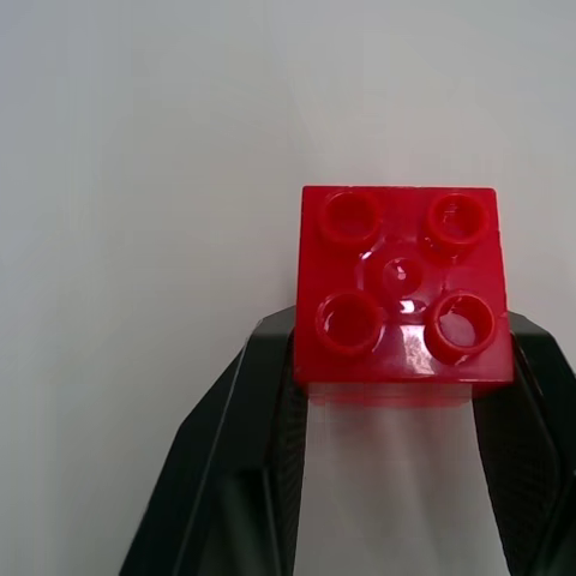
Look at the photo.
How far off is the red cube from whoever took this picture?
About 7.2 cm.

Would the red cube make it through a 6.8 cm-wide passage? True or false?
True.

